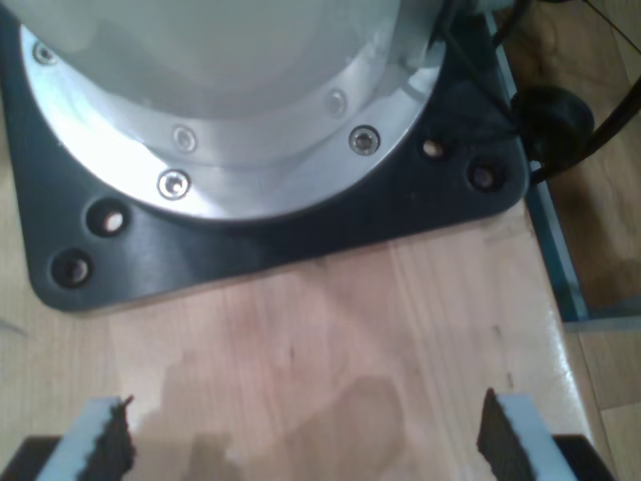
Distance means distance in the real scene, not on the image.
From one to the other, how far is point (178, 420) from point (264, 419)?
0.081 ft

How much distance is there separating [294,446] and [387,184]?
0.080m

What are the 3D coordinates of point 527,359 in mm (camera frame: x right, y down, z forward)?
(60, 33, 179)

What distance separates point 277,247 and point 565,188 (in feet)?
2.741

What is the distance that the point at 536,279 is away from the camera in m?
0.182

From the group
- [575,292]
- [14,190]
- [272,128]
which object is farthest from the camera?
[575,292]

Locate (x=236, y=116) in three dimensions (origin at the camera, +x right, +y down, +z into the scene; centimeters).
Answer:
(-2.1, -3.2, 15.2)

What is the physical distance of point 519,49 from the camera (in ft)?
3.211

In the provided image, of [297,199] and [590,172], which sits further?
[590,172]

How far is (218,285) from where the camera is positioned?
18.1cm

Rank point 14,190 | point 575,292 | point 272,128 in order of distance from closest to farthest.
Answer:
point 272,128 < point 14,190 < point 575,292

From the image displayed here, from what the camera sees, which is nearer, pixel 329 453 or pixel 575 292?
pixel 329 453

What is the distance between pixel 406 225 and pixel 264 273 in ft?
0.145

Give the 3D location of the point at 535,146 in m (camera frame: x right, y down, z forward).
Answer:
(0.064, -0.030, 0.185)

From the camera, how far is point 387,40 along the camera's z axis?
154 millimetres

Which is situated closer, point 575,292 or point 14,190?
point 14,190

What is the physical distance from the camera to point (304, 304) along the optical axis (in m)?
0.181

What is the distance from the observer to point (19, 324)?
179mm

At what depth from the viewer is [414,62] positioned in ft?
0.567

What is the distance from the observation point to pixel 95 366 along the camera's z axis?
17.8 cm

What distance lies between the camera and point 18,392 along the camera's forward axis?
6.94 inches

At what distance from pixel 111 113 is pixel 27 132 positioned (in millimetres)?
34
